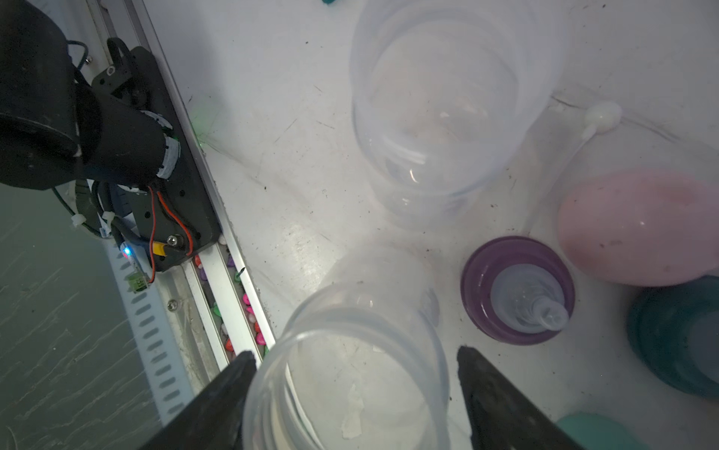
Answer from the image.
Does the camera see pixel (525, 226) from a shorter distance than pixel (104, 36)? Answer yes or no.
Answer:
Yes
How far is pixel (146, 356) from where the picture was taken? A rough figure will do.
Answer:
Pixel (146, 356) is at a depth of 23 centimetres.
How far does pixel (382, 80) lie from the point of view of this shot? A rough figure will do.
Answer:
Pixel (382, 80) appears at a camera distance of 21 centimetres.
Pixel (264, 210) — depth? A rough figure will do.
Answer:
From where the picture was taken, pixel (264, 210) is about 22 centimetres away.
